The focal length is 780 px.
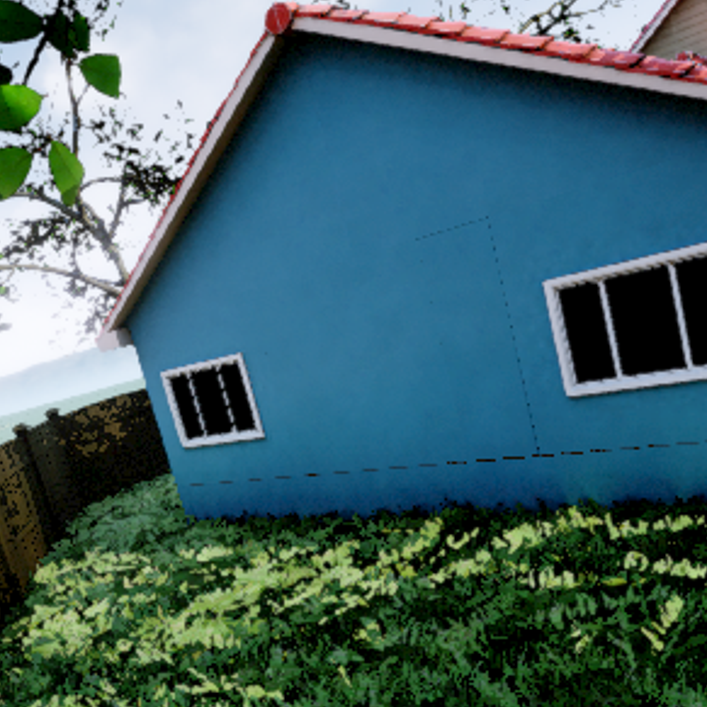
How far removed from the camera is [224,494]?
43.6 ft

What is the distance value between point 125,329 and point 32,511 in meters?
3.81

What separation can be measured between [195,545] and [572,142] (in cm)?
792

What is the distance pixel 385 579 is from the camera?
9181 mm

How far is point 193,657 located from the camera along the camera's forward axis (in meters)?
8.00

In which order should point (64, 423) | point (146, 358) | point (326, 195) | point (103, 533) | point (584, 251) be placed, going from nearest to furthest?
point (584, 251) < point (326, 195) < point (146, 358) < point (103, 533) < point (64, 423)

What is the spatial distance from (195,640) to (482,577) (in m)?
3.39

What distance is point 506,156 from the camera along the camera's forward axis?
31.0 feet

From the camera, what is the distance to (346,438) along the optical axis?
11564 millimetres

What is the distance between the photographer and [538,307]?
31.4ft

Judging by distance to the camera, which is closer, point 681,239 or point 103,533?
point 681,239

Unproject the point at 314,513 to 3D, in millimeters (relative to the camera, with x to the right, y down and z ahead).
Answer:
(-655, 2599, 12225)

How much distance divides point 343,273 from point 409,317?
45.8 inches

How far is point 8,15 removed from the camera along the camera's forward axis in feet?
4.40

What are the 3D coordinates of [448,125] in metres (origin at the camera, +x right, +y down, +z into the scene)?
(1.08, -2.65, 9.76)

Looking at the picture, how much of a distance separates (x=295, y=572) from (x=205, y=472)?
14.1ft

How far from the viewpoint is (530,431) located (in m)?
9.94

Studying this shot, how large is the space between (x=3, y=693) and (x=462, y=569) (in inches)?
205

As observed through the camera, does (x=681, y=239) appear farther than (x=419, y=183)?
No

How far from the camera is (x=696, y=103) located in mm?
8324

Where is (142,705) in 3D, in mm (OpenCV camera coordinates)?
(-1962, 3260, 6722)

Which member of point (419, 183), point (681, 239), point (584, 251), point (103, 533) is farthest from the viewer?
point (103, 533)

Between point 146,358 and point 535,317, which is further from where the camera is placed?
point 146,358
